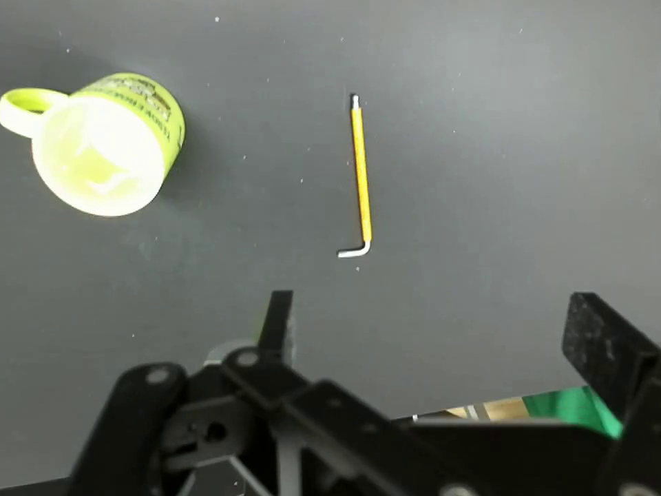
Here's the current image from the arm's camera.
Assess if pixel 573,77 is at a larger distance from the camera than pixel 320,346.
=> no
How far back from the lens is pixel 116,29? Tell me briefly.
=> Maybe 0.402m.
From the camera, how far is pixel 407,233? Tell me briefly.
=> I'd estimate 0.512m.
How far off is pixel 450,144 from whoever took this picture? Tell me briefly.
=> 0.469m.
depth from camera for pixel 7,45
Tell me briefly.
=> About 0.400m from the camera.
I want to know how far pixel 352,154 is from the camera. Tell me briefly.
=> It's 0.467m away.
